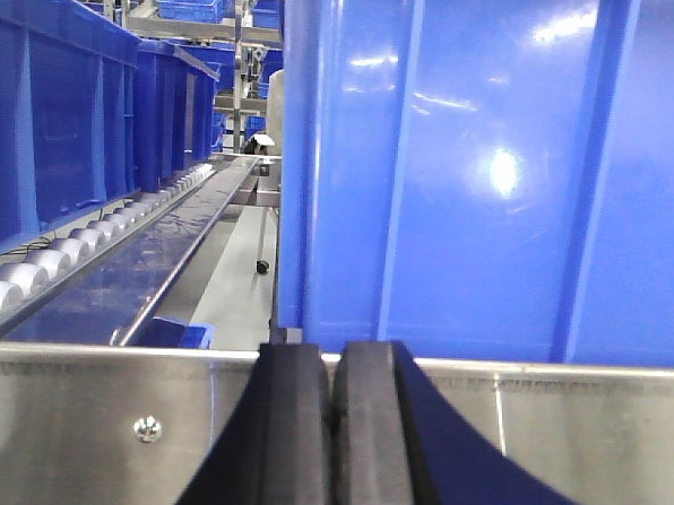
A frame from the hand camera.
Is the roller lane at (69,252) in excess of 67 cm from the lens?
Nope
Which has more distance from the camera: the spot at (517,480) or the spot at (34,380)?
The spot at (34,380)
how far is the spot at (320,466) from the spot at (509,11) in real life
16.6 cm
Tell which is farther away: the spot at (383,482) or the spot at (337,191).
The spot at (337,191)
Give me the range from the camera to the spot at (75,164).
44.7 cm
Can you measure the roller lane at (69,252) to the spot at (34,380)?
23.2 cm
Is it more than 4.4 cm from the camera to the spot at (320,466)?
Yep
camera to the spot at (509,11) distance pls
18.7 cm
